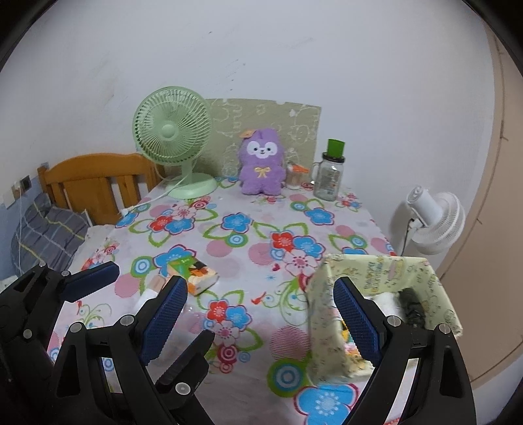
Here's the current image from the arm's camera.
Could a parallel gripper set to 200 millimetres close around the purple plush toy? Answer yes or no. yes
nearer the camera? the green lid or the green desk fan the green desk fan
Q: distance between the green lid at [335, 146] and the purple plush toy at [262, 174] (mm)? 231 millimetres
